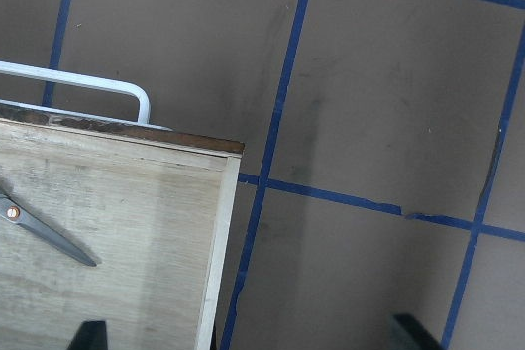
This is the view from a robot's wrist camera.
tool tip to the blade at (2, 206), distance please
Around 284 mm to the blade at (2, 206).
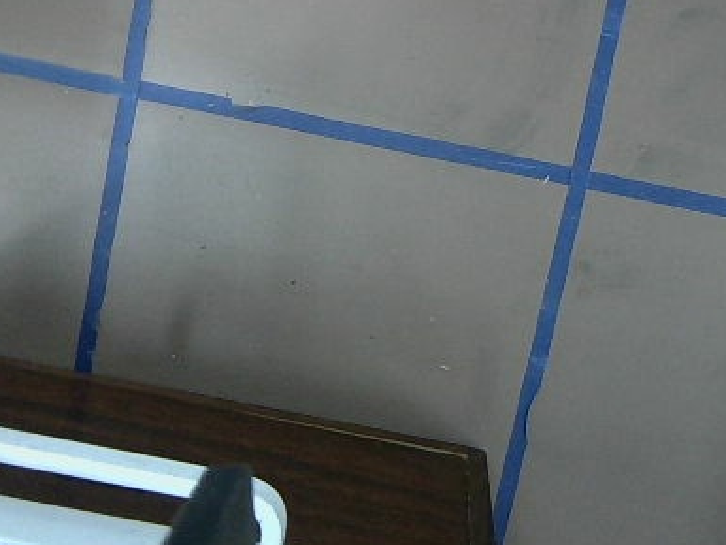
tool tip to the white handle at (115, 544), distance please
Around 225 mm to the white handle at (115, 544).
